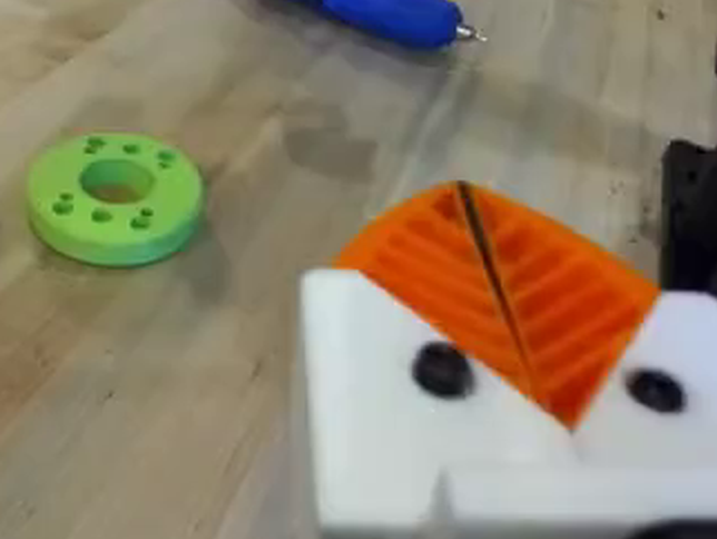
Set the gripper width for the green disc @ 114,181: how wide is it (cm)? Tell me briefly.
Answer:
The green disc @ 114,181 is roughly 8.5 centimetres across.
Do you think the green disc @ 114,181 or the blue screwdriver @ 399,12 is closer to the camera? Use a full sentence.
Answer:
Of the green disc @ 114,181 and the blue screwdriver @ 399,12, nearest the camera position is the green disc.
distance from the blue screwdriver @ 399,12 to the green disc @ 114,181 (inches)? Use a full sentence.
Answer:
The green disc @ 114,181 lies at a distance from the blue screwdriver @ 399,12 of about 10.6 inches.
